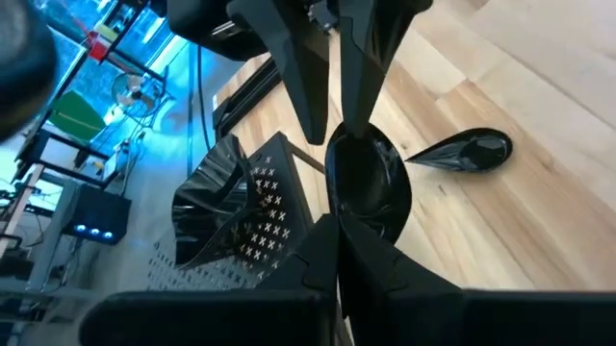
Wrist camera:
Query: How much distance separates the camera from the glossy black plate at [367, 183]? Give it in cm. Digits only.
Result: 13.7
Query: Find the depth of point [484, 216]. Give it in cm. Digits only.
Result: 28.6
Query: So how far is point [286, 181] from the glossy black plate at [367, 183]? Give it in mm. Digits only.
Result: 124
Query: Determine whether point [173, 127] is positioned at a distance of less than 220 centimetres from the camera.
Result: No
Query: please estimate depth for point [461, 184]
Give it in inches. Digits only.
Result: 12.3
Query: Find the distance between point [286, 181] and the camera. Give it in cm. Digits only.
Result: 25.2
